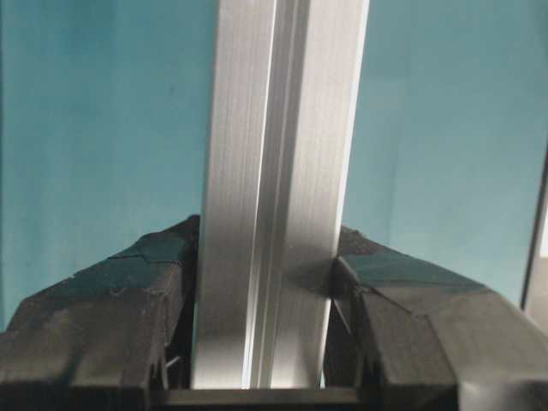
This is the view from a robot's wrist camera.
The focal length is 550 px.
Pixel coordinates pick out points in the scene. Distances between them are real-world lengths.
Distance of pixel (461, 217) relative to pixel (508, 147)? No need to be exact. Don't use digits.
Seven centimetres.
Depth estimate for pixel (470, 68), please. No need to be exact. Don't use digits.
Forty-four centimetres.
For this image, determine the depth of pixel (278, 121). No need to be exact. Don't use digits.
Eleven centimetres.
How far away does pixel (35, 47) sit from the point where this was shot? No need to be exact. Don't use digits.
Forty-two centimetres.
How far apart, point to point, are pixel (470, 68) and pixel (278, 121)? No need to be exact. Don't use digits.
Thirty-eight centimetres.
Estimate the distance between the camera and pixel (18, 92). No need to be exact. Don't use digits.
Forty-two centimetres.
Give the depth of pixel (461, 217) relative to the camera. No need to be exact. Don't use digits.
Forty-seven centimetres.
